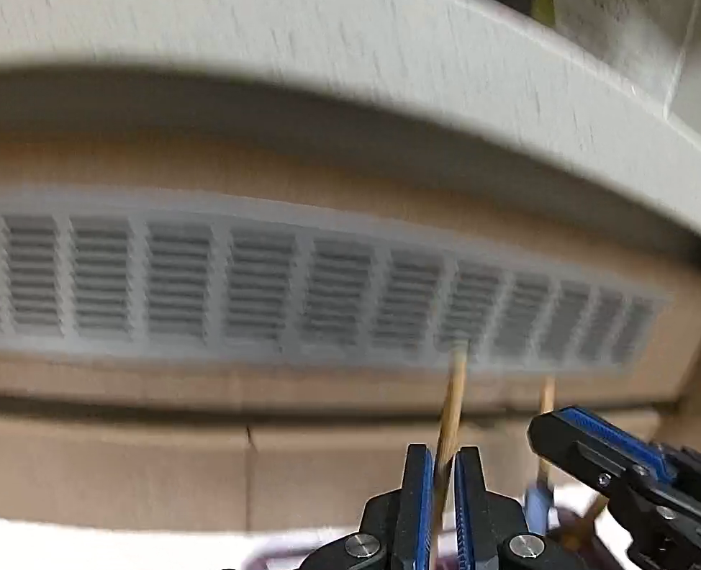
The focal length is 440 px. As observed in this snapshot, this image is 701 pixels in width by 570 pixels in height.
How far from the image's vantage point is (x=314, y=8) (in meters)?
0.136

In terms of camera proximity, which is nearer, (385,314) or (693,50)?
(385,314)

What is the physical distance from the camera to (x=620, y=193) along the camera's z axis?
0.202m

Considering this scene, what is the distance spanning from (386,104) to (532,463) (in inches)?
11.72

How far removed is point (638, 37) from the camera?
74.4 cm

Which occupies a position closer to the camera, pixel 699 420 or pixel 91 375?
pixel 91 375

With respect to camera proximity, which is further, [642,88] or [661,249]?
[642,88]

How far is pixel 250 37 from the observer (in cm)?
13.6

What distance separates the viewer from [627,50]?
75.9 cm

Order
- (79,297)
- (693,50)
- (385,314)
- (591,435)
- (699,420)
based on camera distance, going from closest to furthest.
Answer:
(591,435) < (79,297) < (385,314) < (699,420) < (693,50)

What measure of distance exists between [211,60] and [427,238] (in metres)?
0.130

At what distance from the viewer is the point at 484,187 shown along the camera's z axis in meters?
0.209

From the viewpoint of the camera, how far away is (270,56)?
0.461 feet

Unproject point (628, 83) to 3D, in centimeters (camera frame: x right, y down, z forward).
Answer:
(59.9, -49.2, 79.3)

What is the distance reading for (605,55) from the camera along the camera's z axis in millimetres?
756

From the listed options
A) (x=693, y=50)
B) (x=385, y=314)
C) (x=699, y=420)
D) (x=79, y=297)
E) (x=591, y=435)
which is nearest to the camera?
(x=591, y=435)

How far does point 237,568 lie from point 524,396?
22.9cm

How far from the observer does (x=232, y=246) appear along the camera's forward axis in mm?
191

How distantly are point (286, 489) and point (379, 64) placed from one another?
0.799 feet

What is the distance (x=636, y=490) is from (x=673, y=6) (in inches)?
46.98

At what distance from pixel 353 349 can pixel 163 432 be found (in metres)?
0.121

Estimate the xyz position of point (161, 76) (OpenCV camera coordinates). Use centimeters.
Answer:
(-7.9, -8.5, 15.4)

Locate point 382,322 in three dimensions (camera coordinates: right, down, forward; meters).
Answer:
(0.016, 0.019, 0.226)
